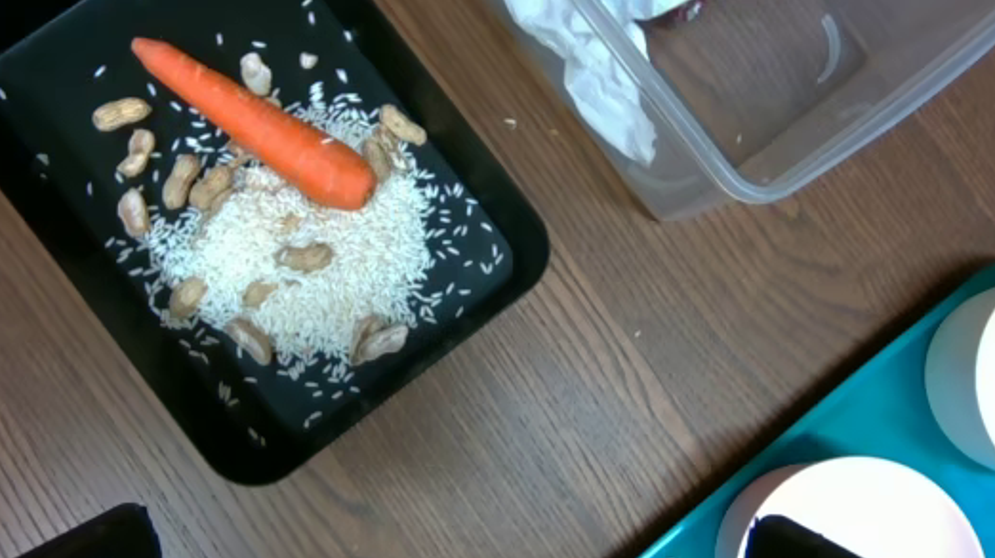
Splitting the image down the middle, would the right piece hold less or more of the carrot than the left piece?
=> less
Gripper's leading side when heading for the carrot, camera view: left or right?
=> left
